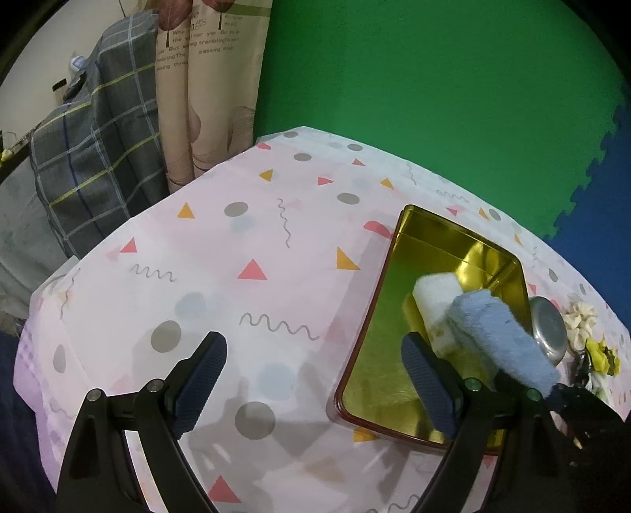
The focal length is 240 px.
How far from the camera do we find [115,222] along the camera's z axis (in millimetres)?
483

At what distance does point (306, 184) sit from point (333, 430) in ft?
1.024

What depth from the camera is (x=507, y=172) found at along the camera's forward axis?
1.097 feet

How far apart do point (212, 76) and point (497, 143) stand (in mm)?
529

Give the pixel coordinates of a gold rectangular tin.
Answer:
(378,300)

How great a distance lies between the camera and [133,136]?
45.3cm

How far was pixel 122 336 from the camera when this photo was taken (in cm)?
17.4

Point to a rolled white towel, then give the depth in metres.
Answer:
(435,296), 0.207 metres

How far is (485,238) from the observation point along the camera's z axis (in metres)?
0.245

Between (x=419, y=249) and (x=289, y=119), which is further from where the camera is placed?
(x=289, y=119)

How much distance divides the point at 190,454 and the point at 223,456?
1.06 inches

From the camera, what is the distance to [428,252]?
0.281 m

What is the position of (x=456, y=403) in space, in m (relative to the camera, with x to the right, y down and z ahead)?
(0.047, 0.044, 0.061)

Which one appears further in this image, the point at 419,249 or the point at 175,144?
the point at 175,144

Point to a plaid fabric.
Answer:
(98, 157)

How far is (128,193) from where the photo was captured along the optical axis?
491 mm

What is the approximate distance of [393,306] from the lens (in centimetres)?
23.0

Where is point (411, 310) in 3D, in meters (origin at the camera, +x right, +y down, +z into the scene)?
(0.098, 0.042, 0.229)

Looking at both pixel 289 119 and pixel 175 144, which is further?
pixel 289 119

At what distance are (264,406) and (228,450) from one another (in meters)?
0.048
